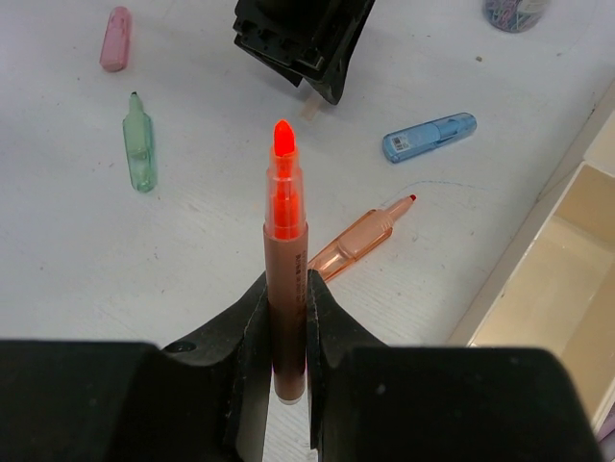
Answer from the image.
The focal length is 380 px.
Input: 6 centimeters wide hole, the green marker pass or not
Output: Yes
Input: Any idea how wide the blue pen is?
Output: 2.4 centimeters
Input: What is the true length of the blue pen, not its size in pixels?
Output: 8.8 centimeters
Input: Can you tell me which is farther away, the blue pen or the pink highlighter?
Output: The pink highlighter
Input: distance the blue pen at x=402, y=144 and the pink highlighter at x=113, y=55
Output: 32.3 centimeters
